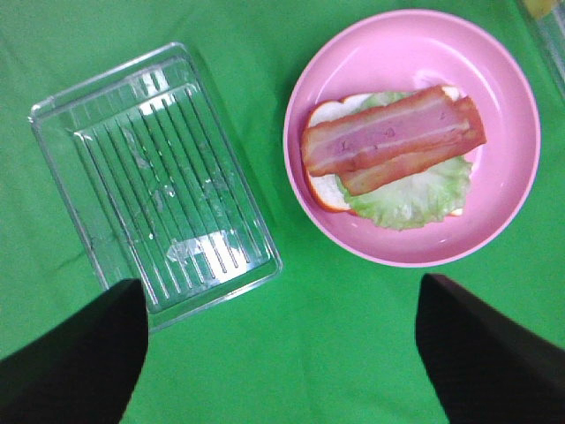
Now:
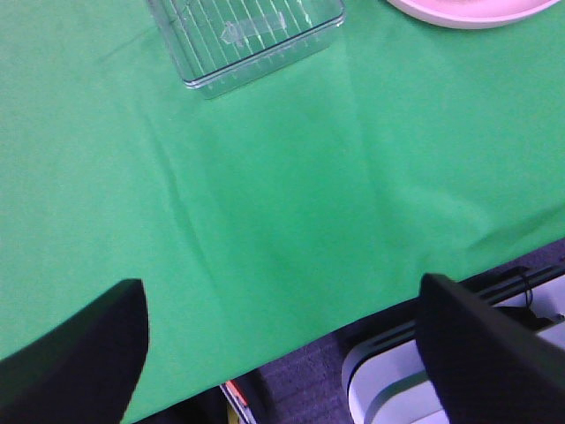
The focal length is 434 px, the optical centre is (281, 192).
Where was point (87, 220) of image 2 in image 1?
out of view
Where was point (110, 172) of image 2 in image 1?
hidden
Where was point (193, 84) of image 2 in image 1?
hidden
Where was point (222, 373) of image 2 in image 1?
out of view
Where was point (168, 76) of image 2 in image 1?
hidden
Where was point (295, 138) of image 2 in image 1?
[238, 355]
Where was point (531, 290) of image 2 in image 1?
hidden
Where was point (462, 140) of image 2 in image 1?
[392, 360]
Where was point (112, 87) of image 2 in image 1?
[60, 303]
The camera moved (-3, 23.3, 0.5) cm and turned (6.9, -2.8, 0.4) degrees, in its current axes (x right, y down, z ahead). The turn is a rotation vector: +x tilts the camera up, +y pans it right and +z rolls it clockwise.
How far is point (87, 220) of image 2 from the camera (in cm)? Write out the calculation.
In image 1: out of view, so can't triangulate
Depth ≈ 35.9 cm
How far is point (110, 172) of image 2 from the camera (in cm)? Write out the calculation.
In image 1: hidden, so can't triangulate
Depth ≈ 36.3 cm
